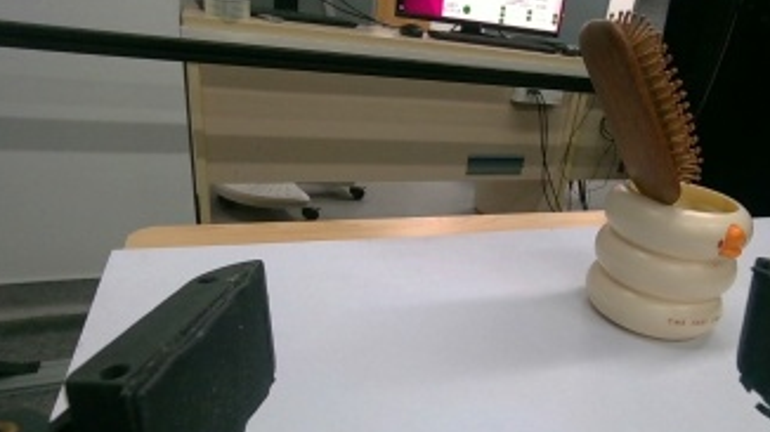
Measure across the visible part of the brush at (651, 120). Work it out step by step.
True span ≈ 11.4 cm
Endpoints: (612, 20), (679, 192)
Span in the image = √((679 − 612)² + (192 − 20)²) = 185 px
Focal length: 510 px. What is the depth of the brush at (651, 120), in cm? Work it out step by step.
Distance = focal length × true span / span in the image = 510 × 11.4 / 185 = 31.4 cm
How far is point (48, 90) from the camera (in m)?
1.129
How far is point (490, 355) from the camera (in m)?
0.329
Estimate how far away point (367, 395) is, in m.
0.278
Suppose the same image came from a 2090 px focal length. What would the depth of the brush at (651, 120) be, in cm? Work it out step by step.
Distance = focal length × true span / span in the image = 2090 × 11.4 / 185 = 128.8 cm
